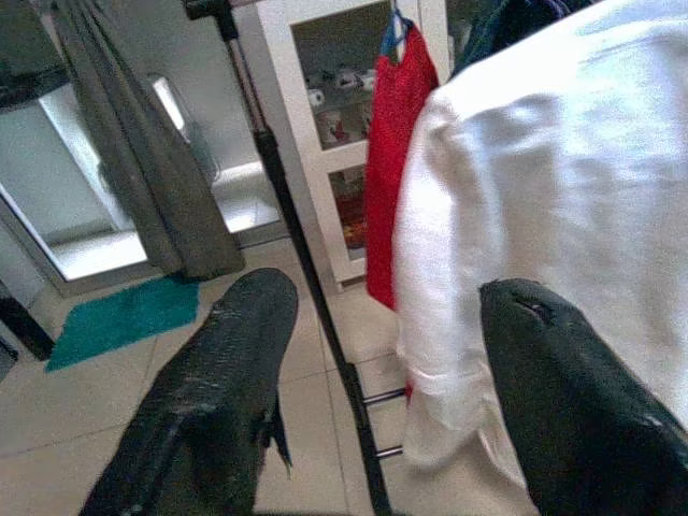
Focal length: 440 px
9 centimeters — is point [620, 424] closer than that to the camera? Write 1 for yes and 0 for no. 1
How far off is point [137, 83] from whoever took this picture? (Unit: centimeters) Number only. 117
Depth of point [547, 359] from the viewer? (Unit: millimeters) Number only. 72
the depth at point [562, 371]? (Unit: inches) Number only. 3
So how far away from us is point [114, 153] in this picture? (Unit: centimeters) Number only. 123
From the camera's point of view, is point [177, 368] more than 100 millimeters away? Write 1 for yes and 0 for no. 0
